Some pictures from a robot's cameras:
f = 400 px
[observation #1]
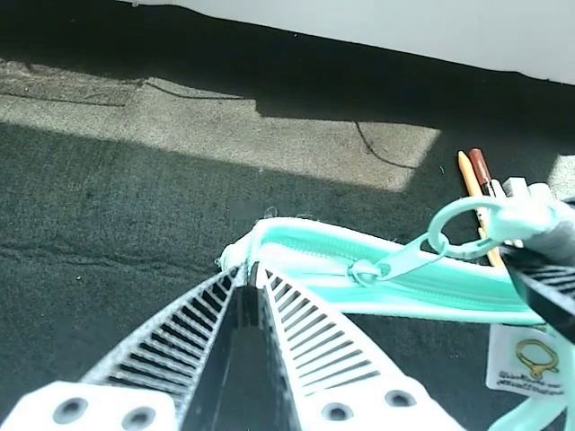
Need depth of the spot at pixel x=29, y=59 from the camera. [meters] 0.388 meters
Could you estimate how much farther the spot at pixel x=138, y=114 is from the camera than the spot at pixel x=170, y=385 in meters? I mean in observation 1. 0.288 meters
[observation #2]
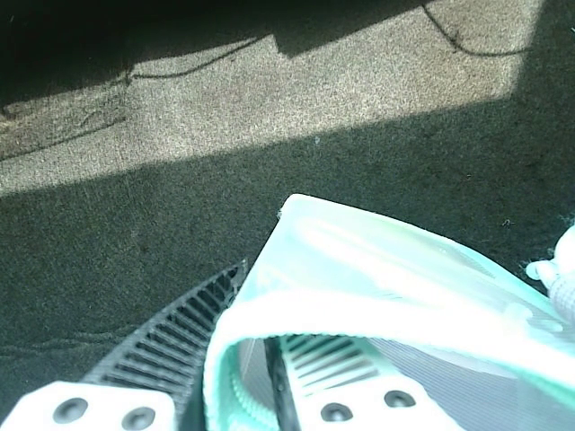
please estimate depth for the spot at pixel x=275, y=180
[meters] 0.253 meters
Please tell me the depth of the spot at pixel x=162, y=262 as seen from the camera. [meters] 0.266 meters
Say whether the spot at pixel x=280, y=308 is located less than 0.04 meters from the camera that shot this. No
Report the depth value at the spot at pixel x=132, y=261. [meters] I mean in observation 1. 0.311 meters
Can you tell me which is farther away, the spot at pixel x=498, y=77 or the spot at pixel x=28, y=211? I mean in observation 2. The spot at pixel x=28, y=211
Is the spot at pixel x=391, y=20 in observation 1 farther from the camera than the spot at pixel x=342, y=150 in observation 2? Yes
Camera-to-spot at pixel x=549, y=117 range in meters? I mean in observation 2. 0.228 meters
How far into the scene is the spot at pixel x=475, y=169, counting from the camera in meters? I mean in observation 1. 0.370 meters
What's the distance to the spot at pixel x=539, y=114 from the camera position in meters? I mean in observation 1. 0.405 meters
